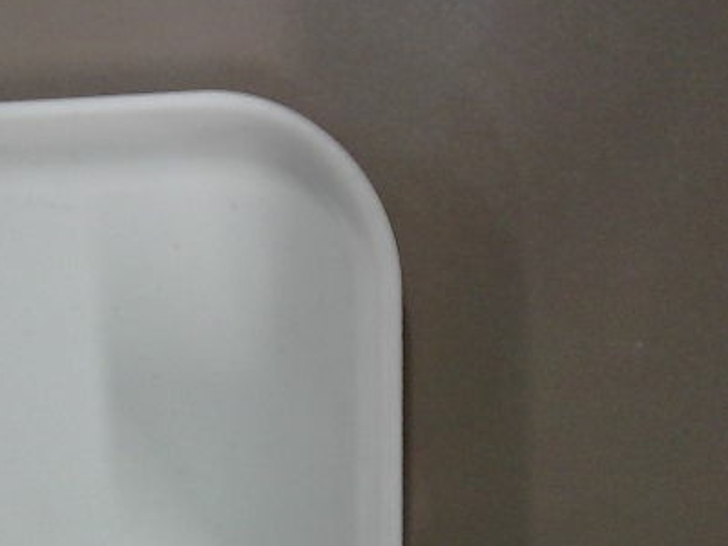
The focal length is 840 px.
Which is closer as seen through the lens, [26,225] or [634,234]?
[634,234]

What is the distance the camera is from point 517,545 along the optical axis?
0.504 feet

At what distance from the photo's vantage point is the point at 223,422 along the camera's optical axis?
16.3 cm

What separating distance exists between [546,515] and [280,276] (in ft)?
0.213

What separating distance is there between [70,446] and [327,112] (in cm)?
8.5

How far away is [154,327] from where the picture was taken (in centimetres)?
16.5

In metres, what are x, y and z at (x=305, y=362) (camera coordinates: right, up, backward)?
(-0.011, -0.017, -0.160)

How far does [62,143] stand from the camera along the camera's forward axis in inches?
6.51

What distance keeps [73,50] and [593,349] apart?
11.6cm

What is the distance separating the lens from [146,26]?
0.164m

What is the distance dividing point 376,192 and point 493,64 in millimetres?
31

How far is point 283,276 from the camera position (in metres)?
0.161

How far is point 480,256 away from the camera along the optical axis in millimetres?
153

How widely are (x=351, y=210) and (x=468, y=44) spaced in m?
0.036

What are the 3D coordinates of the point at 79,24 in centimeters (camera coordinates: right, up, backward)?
(-5.7, 5.0, -16.7)

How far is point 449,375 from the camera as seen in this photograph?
155 mm

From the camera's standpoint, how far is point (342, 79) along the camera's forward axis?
6.16 inches

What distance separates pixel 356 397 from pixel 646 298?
0.054 m

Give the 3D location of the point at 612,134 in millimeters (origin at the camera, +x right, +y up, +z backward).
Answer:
(43, 24, -148)
